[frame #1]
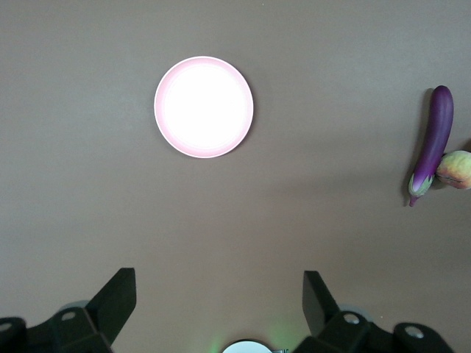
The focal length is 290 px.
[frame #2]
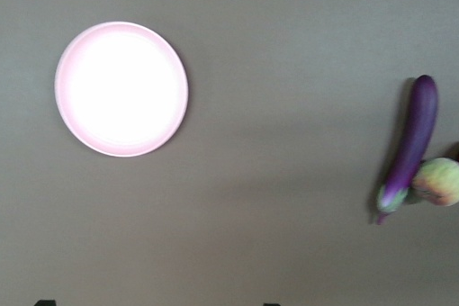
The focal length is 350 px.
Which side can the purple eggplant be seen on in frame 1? Right.
